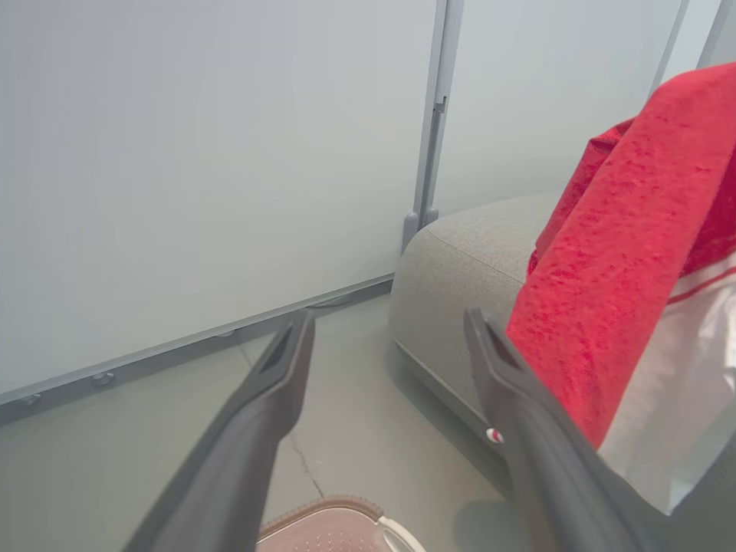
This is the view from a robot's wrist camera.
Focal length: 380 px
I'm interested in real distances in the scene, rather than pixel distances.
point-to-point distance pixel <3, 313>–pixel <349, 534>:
562mm.
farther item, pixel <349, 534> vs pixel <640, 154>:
Pixel <349, 534>.
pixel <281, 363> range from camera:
84mm.
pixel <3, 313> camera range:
546mm.
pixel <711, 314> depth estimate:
161mm.
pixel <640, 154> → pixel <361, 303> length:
827mm.
